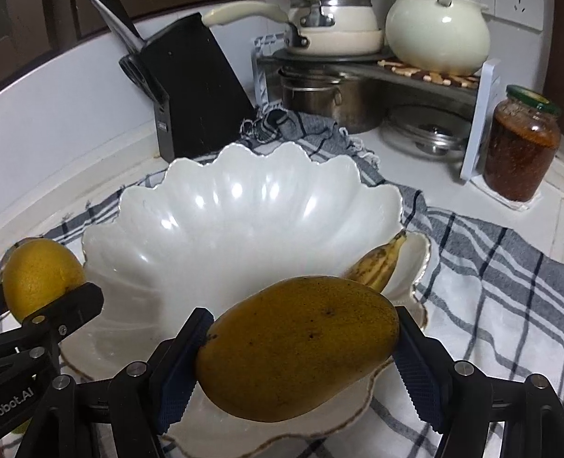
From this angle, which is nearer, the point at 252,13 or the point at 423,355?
the point at 423,355

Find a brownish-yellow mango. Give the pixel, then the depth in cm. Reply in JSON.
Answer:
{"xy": [300, 346], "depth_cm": 8.5}

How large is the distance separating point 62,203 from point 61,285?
1.348ft

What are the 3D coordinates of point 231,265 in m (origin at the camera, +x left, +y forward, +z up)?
(0.049, 0.272, -0.035)

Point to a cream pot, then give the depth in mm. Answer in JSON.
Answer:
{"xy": [437, 28], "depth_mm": 258}

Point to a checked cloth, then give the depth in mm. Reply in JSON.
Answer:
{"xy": [504, 286], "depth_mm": 208}

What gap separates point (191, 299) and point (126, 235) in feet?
0.310

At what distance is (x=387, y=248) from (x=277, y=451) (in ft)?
0.533

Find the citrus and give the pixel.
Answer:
(42, 277)

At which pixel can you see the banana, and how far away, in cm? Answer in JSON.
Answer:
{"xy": [377, 265], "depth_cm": 19.0}

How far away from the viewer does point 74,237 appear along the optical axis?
1.095 feet

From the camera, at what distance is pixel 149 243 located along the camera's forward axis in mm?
271

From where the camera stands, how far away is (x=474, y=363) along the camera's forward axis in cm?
16.6

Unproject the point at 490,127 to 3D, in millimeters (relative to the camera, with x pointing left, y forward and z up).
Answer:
(-272, 286, 137)

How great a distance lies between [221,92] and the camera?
40.1 centimetres

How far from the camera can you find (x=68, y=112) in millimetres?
351

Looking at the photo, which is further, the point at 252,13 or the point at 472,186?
the point at 472,186

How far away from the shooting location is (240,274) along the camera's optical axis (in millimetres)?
263

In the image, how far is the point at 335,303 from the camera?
0.317 feet

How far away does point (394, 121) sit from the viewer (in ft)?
1.250

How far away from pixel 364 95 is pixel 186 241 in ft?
1.150

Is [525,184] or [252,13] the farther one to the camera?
[252,13]
